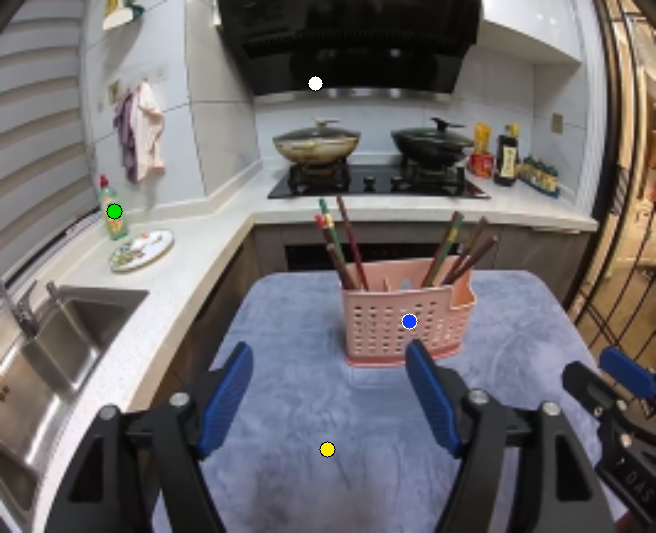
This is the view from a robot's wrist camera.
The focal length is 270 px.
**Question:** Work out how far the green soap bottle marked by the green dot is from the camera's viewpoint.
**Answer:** 0.671 metres

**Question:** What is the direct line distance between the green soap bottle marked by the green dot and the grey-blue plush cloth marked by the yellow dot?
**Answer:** 0.900 metres

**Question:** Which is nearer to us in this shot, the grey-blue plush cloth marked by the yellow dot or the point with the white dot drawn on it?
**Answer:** The grey-blue plush cloth marked by the yellow dot

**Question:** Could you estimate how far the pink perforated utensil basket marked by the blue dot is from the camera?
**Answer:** 0.333 metres

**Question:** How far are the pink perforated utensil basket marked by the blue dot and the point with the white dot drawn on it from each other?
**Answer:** 1.075 metres

